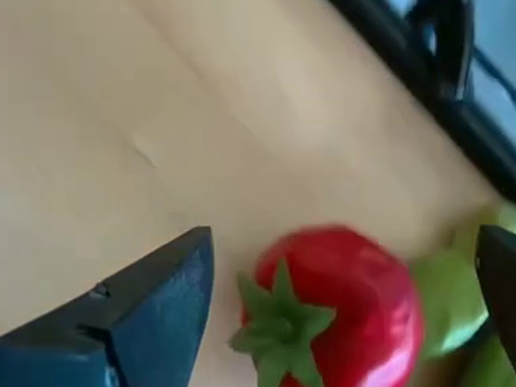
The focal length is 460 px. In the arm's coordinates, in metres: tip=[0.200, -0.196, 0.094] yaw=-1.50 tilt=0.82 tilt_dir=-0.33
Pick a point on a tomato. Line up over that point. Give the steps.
Tomato: at (328, 321)
Where the gripper would land: (262, 283)
Gap right in the picture ~ 0.019 m
Gap up in the picture ~ -0.012 m
Picture right, in the arm's axes = (cos(yaw), sin(yaw)) = (cos(-1.50), sin(-1.50)) = (0.071, -0.997)
Picture up, in the arm's axes = (-sin(yaw), cos(yaw)) = (0.997, 0.071)
Move = gap right * picture right + gap up * picture up = 0.019 * (0.071, -0.997) + (-0.012) * (0.997, 0.071) = (-0.011, -0.020) m
Target = tip + move = (0.200, -0.196) + (-0.011, -0.020) = (0.189, -0.216) m
Length of the move = sqrt((-0.011)**2 + (-0.020)**2) = 0.023 m
Lined up to begin with (within 0.02 m)? 0.023 >= 0.02, so no
